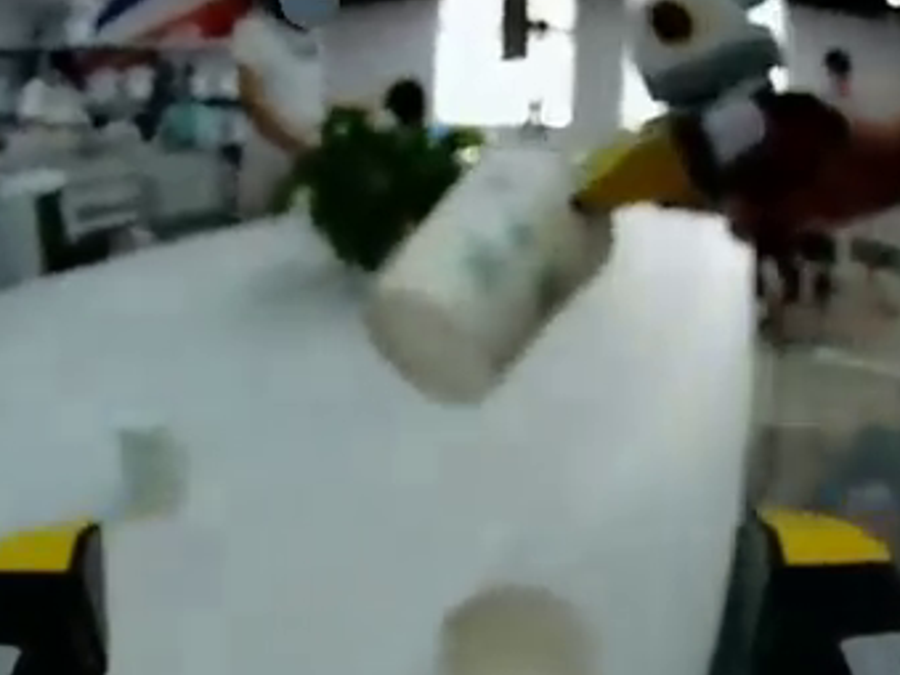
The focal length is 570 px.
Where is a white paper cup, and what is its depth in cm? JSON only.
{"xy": [503, 251], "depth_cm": 17.7}
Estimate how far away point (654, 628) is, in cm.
30.4
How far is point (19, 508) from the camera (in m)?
0.378
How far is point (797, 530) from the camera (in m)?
0.085
